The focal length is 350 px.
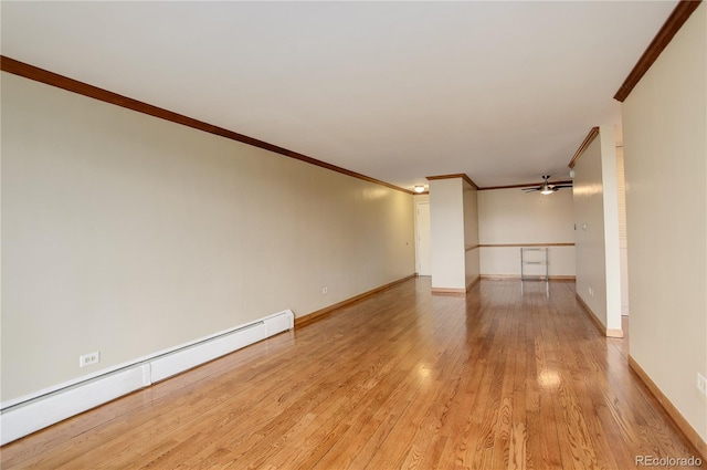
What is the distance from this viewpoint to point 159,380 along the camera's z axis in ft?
9.76

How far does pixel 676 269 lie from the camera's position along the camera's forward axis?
6.74 ft

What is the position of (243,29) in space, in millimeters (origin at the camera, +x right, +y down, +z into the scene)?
(-613, -1146, 1931)

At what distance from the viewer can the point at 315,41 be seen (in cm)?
206

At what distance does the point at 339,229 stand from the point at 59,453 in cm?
441

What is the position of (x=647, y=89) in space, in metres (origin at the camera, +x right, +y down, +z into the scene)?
(2.07, -1.02, 2.43)

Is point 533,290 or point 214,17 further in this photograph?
point 533,290

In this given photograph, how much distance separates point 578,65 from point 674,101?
66 cm

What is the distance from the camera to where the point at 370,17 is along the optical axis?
6.06 ft

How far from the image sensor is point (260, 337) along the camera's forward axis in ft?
13.3

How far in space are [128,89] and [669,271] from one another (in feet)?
13.0

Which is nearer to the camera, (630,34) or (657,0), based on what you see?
(657,0)

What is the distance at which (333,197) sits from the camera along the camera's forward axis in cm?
578

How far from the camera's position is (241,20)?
185cm

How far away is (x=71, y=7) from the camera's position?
1720 mm

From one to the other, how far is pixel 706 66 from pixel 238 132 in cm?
369

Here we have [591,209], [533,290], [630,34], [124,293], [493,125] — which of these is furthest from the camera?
[533,290]

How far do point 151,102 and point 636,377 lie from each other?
15.0 feet

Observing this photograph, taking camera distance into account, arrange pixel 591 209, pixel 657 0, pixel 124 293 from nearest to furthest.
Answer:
pixel 657 0 → pixel 124 293 → pixel 591 209

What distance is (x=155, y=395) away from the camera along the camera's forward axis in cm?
276

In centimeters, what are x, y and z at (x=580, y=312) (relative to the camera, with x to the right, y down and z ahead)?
(328, 112, 501)

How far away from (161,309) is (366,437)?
2080mm

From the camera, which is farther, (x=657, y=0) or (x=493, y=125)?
(x=493, y=125)
